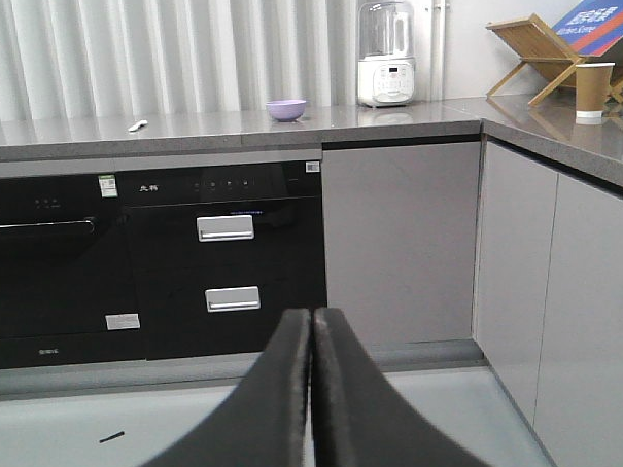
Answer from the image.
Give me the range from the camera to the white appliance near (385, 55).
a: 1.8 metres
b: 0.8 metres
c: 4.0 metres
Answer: a
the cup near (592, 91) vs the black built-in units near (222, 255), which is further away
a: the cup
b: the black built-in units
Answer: b
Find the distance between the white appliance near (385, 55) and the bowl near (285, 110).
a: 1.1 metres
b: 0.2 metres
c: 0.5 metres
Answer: c
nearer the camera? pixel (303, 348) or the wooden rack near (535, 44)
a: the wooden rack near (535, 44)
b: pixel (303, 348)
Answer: b
